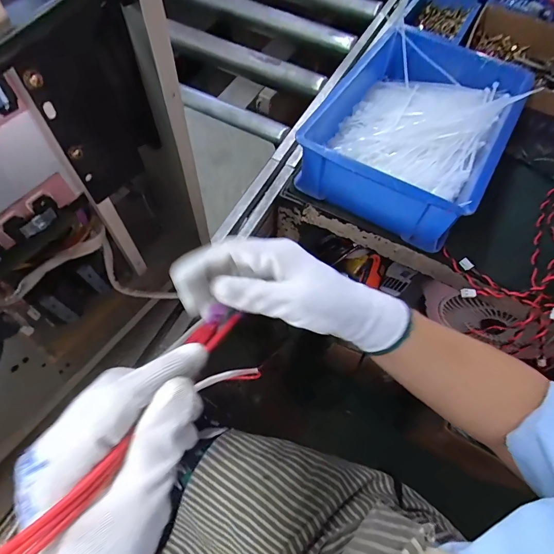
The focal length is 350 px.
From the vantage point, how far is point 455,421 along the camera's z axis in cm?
33.1

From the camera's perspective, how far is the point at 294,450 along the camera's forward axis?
493 mm

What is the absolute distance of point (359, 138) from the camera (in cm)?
45.8

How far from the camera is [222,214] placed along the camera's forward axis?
1.512ft

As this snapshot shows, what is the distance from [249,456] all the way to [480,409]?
304mm

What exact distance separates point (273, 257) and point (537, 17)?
67.2 centimetres

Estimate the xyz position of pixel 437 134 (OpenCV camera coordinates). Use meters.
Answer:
(0.207, -0.184, 0.454)

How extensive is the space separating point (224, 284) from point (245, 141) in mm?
345

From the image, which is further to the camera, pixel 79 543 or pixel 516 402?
pixel 516 402

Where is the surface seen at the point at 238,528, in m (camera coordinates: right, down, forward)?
(-0.049, 0.320, 0.446)

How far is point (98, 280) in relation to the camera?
0.338 m

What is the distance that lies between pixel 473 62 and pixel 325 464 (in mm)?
600

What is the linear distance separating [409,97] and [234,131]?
0.257 metres

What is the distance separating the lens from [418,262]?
447mm

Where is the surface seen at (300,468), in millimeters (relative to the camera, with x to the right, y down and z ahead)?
(32, 255, 467)

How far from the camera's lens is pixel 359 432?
3.439 ft

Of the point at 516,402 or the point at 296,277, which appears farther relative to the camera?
the point at 516,402

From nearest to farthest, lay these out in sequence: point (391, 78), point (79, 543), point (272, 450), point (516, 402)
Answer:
point (79, 543), point (516, 402), point (272, 450), point (391, 78)

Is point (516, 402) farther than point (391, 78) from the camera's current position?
No

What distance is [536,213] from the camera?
49.6 cm

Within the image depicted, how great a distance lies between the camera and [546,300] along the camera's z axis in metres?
0.412

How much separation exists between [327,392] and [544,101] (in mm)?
861

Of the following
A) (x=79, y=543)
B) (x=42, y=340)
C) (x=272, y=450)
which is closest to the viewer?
(x=79, y=543)
